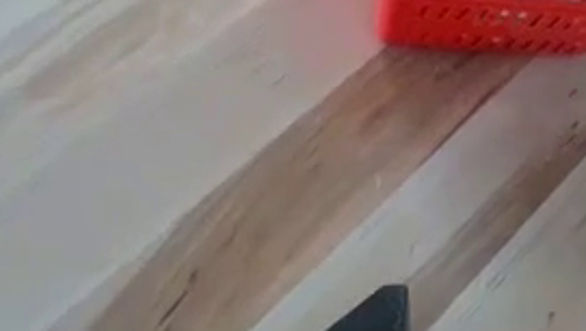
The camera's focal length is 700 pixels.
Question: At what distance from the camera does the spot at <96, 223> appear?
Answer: 24.9 cm.

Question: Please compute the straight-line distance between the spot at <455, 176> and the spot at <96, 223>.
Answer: 12.7 cm.

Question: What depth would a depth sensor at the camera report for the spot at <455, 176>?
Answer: 26.4 cm.

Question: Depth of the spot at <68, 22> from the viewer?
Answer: 27.3 cm.

